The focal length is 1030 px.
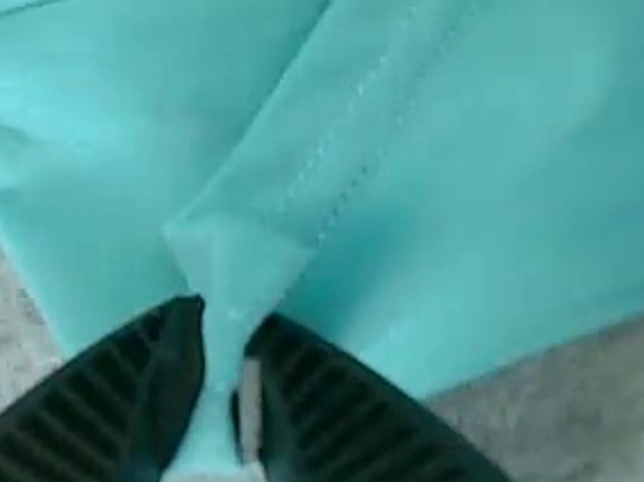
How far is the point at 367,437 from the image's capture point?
0.354 feet

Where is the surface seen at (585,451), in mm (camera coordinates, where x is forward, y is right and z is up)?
(244, 60, -48)

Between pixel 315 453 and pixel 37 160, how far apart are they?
9.3 cm

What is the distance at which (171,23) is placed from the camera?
167mm

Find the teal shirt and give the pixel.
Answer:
(463, 26)

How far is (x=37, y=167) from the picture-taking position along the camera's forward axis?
0.178 m

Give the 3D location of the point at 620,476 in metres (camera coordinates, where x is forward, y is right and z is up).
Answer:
(0.250, 0.070, -0.055)

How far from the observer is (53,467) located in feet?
0.327

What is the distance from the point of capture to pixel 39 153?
0.177 meters

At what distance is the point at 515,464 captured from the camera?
0.245m

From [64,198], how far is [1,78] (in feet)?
0.081

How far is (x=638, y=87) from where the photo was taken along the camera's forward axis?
0.176 metres

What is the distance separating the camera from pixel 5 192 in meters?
0.181
